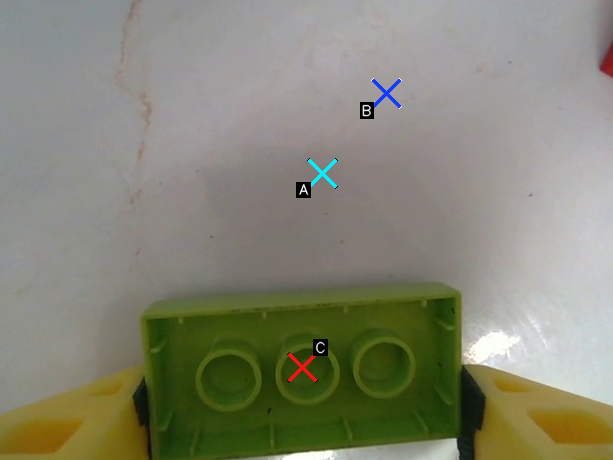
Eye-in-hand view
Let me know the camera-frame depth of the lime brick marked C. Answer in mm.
87 millimetres
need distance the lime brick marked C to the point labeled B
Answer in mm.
62 millimetres
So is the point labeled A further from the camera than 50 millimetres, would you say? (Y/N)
Y
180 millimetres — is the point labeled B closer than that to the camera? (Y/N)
Y
